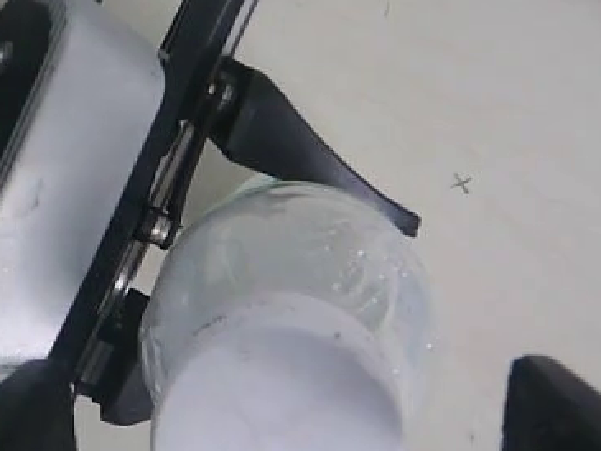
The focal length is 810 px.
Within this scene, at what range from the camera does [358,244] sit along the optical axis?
6.77 inches

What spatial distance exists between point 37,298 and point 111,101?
0.039m

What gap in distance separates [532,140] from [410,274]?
196 mm

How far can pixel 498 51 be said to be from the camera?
1.154ft

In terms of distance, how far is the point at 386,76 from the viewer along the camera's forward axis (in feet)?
1.166

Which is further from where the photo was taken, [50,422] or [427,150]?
[427,150]

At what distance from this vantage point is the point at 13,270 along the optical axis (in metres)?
0.146

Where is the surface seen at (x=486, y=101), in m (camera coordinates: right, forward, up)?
(0.080, 0.352, 0.054)

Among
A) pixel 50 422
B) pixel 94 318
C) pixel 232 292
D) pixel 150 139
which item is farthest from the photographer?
pixel 94 318

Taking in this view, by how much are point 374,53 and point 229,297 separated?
0.215m

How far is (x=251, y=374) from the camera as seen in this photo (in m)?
0.127

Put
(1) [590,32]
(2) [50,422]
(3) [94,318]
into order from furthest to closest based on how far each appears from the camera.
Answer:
1. (1) [590,32]
2. (3) [94,318]
3. (2) [50,422]

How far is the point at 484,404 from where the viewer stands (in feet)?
1.144

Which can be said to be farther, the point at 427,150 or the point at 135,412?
the point at 427,150

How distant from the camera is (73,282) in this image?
0.502 feet

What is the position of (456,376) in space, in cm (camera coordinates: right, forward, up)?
(6.6, 35.0, -6.4)

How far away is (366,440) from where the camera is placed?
0.125 meters

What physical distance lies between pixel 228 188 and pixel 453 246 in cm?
10.1

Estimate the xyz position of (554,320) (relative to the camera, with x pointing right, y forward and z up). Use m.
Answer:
(0.107, 0.347, -0.040)

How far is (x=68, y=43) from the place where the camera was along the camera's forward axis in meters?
0.140

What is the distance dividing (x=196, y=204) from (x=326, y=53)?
0.290 ft

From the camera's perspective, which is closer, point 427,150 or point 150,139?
point 150,139

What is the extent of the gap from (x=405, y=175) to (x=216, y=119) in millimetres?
150
